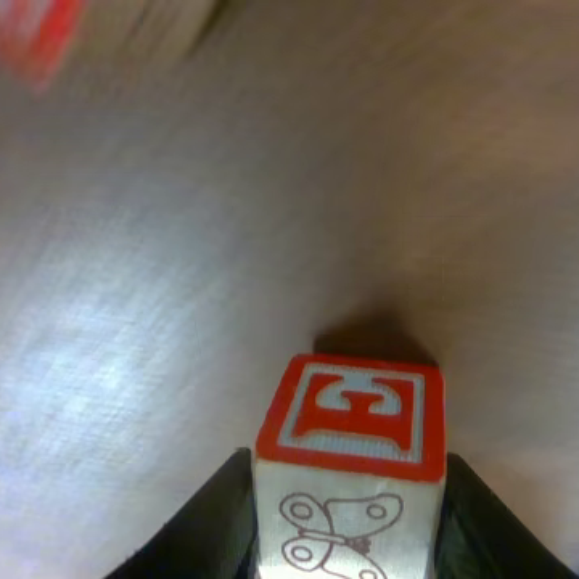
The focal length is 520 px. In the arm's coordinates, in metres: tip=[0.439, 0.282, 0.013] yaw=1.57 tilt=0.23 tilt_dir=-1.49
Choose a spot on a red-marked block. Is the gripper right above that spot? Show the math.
Red-marked block: at (354, 420)
Spot straight below the gripper: (343, 479)
Gap right in the image ≈ 0.002 m
Gap up in the image ≈ 0.012 m
Image right, in the arm's axes = (cos(yaw), sin(yaw)) = (cos(1.57), sin(1.57)) = (0.001, 1.000)
Image up, in the arm's axes = (-sin(yaw), cos(yaw)) = (-1.000, 0.001)
Move = gap right × image right + gap up × image up = 0.002 × (0.001, 1.000) + 0.012 × (-1.000, 0.001) = (-0.012, 0.002) m
New position = tip + move = (0.439, 0.282) + (-0.012, 0.002) = (0.427, 0.284) m
Distance to move = √((-0.012)² + 0.002²) = 0.012 m
Lined up (within 0.02 m)? 0.012 < 0.02, so yes
